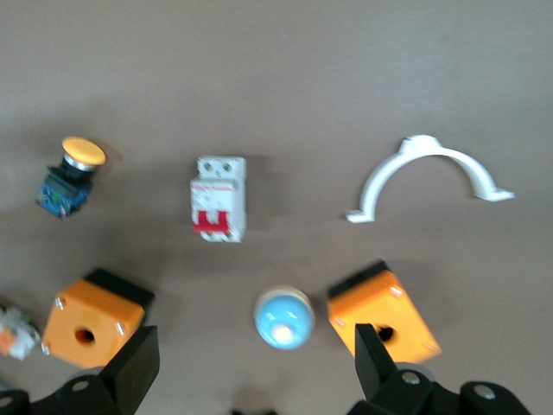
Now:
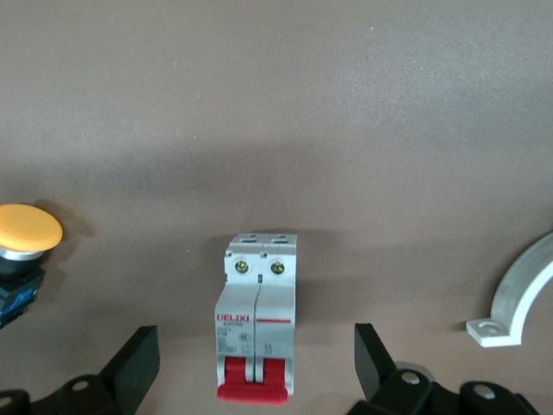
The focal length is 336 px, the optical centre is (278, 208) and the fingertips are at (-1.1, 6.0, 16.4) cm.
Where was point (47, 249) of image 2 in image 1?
[98, 164]
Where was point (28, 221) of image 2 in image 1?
[87, 147]
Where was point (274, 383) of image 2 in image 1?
[224, 223]
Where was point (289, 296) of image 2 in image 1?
[232, 180]
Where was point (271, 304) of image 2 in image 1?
[222, 182]
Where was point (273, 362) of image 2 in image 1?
[223, 213]
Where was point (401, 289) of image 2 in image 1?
[307, 191]
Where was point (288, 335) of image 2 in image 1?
[231, 197]
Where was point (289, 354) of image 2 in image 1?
[232, 209]
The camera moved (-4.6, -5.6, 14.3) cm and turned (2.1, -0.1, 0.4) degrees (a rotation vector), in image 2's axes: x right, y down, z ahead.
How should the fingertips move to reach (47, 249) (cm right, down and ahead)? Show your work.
Same point in image 1: (98, 164)
Lens distortion: small
With the camera's turn undone = (98, 164) rotated by (-2.1, 0.1, -0.4) degrees = (99, 178)
Parallax in y = 178 − 249 = -71 px
Pixels from centre = 178 − 208 = -30 px
Depth = (focal length × move down − pixels from centre × move ahead) ÷ parallax = (336 × (-5.6) − (-30) × 14.3) ÷ (-71) = (-1881.6 − (-429)) ÷ (-71) = -1452.6 ÷ (-71) = 20.5 cm
Right of the camera ≈ -14.3 cm
Down from the camera ≈ 2.5 cm
Offset = (right, down, depth) − fingertips = (-14.3, 2.5, 20.5) − (-1.1, 6.0, 16.4) = (-13.2, -3.5, 4.1) cm
Between the fingers? no
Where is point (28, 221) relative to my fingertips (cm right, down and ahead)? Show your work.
Same point in image 1: (87, 147)
Lens distortion: small
With the camera's turn undone = (87, 147) rotated by (-2.1, 0.1, -0.4) degrees = (89, 161)
Parallax in x = 89 − 28 = 61 px
Pixels from centre = 89 − 278 = -189 px
Depth = (focal length × move right − pixels from centre × move ahead) ÷ parallax = (336 × (-4.6) − (-189) × 14.3) ÷ 61 = (-1545.6 − (-2702.7)) ÷ 61 = 1157.1 ÷ 61 = 19.0 cm
Right of the camera ≈ -14.4 cm
Down from the camera ≈ 0.7 cm
Offset = (right, down, depth) − fingertips = (-14.4, 0.7, 19.0) − (-1.1, 6.0, 16.4) = (-13.3, -5.3, 2.6) cm
Between the fingers? no
